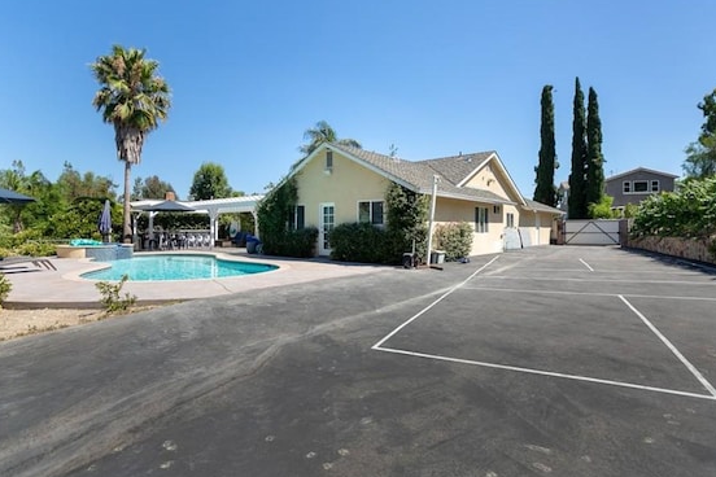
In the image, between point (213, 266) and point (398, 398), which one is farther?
point (213, 266)

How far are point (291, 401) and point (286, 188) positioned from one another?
18393 mm

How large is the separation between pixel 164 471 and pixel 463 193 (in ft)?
61.0

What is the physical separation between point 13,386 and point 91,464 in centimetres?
220

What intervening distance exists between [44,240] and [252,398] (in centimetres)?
2659

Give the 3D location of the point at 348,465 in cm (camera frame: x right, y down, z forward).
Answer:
(-7, 163, 284)

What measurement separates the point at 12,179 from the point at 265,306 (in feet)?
113

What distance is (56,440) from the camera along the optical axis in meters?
3.26

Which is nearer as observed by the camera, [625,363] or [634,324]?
[625,363]

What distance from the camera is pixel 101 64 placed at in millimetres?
23700

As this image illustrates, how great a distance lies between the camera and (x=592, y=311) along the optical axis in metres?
7.95

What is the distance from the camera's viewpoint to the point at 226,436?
3257 mm

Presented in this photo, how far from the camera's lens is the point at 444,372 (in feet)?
15.4

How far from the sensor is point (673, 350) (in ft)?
17.8

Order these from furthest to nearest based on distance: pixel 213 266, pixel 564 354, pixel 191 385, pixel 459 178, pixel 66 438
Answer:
pixel 459 178 > pixel 213 266 > pixel 564 354 > pixel 191 385 > pixel 66 438

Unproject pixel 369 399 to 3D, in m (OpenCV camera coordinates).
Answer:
(0.11, 1.61, 3.94)

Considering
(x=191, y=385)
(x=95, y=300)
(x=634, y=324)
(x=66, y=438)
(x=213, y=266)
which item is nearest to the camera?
(x=66, y=438)

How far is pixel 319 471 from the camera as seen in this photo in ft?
9.12

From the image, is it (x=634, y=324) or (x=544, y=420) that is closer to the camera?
(x=544, y=420)

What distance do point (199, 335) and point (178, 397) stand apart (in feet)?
7.49

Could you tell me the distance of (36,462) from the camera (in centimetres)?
297

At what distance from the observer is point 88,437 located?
3306mm

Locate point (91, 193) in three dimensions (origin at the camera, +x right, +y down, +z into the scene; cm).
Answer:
(-3002, -507, 4412)
